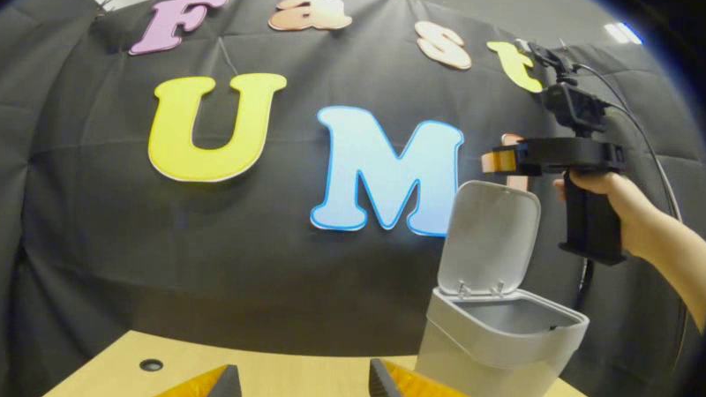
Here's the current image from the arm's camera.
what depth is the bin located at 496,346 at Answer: About 0.250m
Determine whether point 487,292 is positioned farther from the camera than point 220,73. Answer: No
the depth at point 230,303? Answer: About 0.584m
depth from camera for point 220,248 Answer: About 0.585m
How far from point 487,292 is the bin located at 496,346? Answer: About 0.224m
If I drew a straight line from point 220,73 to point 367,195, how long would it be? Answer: About 0.514m
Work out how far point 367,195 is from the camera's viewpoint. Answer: About 0.666m
